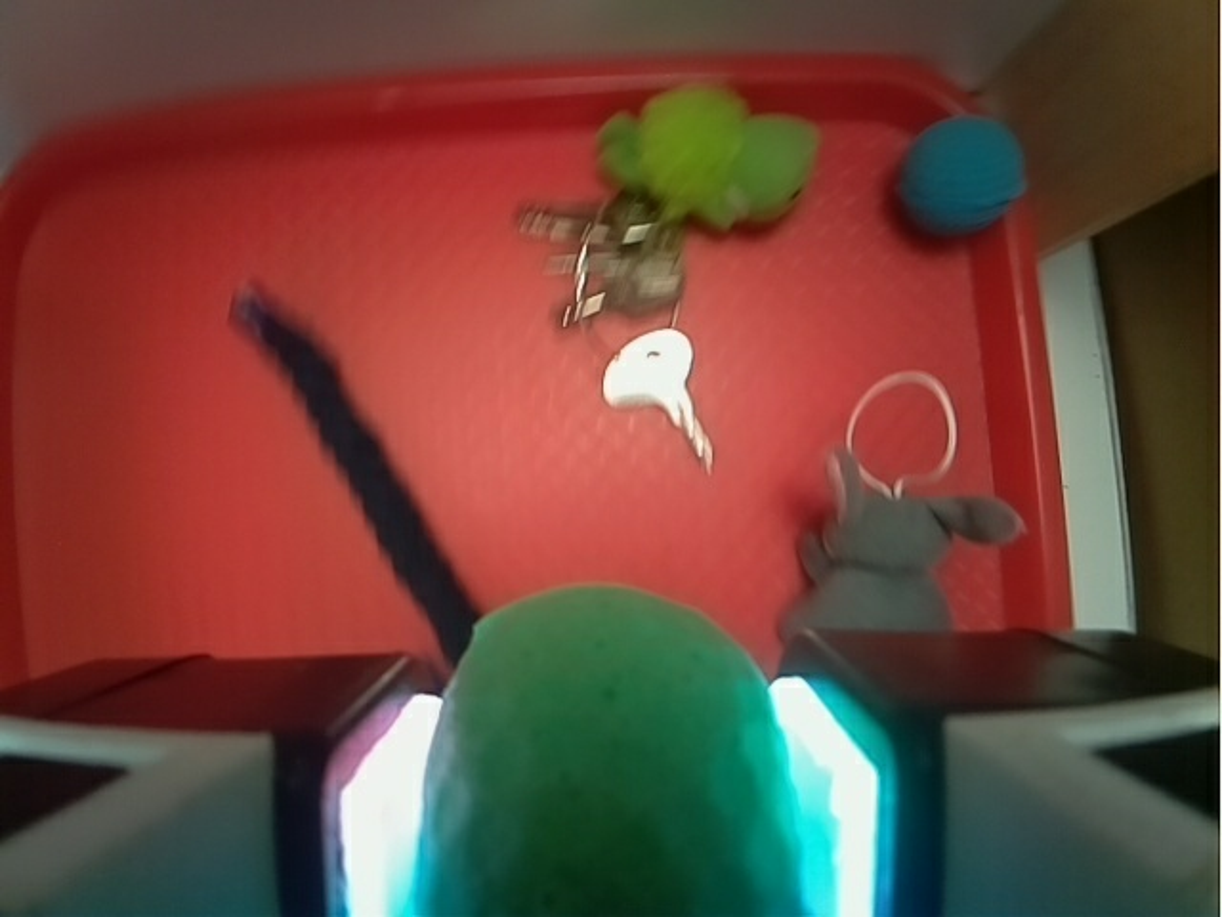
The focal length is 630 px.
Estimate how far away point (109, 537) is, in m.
0.24
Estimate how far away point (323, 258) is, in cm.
24.0
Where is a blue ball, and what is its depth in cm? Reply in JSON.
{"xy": [961, 176], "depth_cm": 20.1}
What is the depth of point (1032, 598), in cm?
21.9
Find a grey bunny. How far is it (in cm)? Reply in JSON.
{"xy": [871, 562], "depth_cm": 19.8}
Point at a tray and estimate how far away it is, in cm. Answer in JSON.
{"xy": [180, 516], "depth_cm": 24.0}
